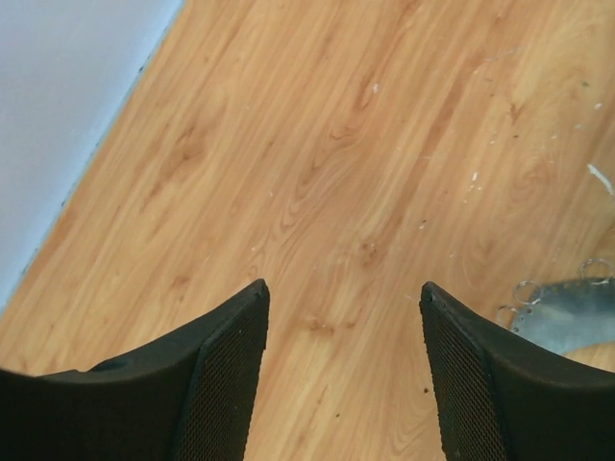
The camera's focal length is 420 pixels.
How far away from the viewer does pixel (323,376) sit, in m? 0.392 meters
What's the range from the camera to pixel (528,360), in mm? 75 millimeters
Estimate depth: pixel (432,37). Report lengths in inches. 17.5 inches
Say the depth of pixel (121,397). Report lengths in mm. 53 millimeters
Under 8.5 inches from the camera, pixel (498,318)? No
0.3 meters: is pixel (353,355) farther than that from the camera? Yes
